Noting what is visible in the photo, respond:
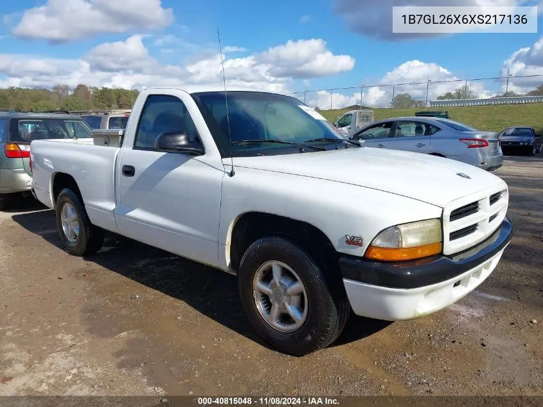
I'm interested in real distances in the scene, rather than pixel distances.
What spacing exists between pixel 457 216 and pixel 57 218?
462cm

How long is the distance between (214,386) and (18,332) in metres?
1.78

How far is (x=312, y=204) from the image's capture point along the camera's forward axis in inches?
102

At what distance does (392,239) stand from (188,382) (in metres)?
1.53

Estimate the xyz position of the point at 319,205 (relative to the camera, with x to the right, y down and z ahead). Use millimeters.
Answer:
(282, 11, 2559)

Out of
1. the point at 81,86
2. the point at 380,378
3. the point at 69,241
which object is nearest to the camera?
the point at 380,378

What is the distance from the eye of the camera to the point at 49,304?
12.7 ft

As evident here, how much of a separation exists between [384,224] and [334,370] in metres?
1.07

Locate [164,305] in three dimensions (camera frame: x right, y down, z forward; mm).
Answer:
(-945, 894, 3805)

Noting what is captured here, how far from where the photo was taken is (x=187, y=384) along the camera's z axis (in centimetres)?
267

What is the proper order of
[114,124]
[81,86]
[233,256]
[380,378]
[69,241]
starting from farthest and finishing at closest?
[81,86] → [114,124] → [69,241] → [233,256] → [380,378]

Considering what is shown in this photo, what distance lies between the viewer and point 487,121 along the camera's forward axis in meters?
30.3

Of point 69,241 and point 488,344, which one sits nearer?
point 488,344

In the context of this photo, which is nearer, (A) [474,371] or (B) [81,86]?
(A) [474,371]

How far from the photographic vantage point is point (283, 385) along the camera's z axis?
2.64 m

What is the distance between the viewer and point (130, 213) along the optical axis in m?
3.96

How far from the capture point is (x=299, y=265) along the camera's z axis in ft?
8.84

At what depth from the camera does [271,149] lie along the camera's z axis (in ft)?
11.0

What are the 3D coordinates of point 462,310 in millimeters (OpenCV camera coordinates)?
(1579, 885, 3562)

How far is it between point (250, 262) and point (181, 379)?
858 millimetres

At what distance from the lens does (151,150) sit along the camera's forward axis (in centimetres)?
379

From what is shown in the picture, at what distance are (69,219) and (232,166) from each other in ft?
9.73
